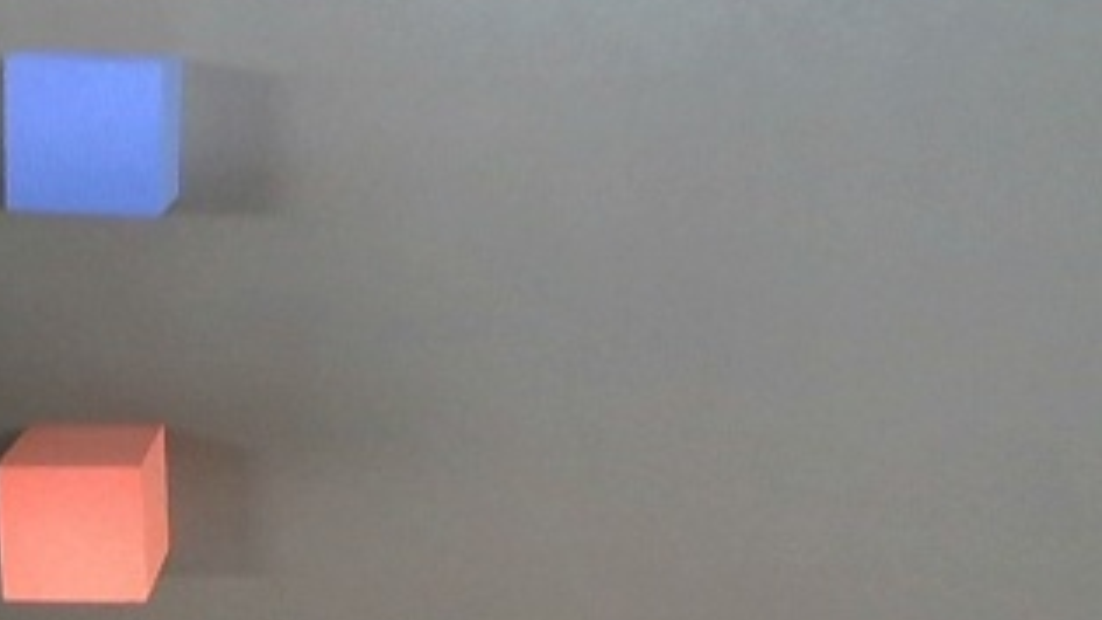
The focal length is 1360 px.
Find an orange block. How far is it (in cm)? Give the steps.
Position in the image: (82, 499)
Endpoints: (80, 425), (80, 600)
Apparent span = 600 - 425 = 175 px
Real span ≈ 7.7 cm
Distance = focal length · real span / apparent span = 1360 · 7.7 / 175 = 59.8 cm
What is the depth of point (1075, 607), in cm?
63.8
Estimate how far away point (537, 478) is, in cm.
62.5
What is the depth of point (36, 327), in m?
0.609
